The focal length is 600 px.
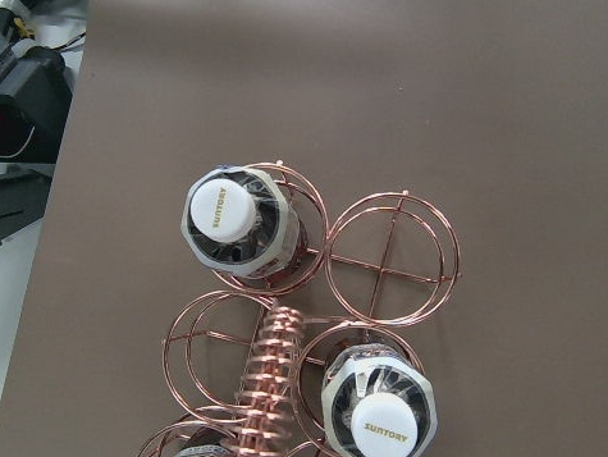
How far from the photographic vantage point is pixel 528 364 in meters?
0.482

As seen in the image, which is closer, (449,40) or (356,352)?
(356,352)

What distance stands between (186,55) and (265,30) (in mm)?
74

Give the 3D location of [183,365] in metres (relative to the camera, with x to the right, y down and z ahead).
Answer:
(-0.102, 0.116, 0.498)

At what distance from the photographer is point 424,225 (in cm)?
50.0

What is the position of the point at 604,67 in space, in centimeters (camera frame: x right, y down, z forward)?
(25.3, -13.6, 51.0)

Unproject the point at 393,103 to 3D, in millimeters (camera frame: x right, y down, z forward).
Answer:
(77, -108, 516)

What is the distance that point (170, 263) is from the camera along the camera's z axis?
0.509 meters

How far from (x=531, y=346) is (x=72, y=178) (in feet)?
1.361

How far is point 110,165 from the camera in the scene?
0.523 m

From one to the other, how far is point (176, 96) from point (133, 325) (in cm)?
20.4

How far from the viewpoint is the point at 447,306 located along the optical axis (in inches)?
19.36

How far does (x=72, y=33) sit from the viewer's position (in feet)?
2.130

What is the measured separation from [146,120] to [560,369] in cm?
40.6

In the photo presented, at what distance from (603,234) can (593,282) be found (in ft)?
0.131

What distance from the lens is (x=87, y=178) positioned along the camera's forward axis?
0.522 m

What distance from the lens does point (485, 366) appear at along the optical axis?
484 mm

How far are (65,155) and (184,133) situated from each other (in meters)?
0.108

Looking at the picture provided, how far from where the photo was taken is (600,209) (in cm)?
49.5

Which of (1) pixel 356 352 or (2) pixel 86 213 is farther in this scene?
(2) pixel 86 213

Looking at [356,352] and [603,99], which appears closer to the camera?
[356,352]
